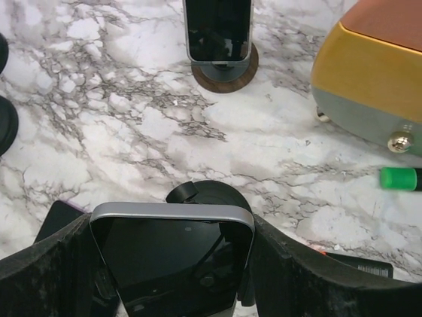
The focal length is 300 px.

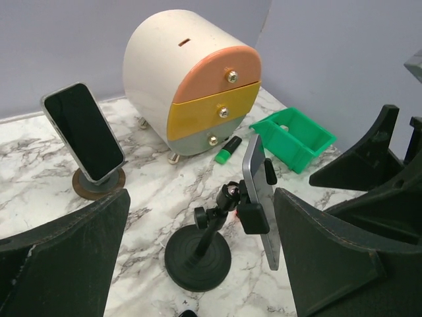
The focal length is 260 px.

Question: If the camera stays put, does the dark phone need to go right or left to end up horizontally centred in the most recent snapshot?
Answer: right

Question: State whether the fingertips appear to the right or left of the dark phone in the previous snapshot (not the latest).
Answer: right

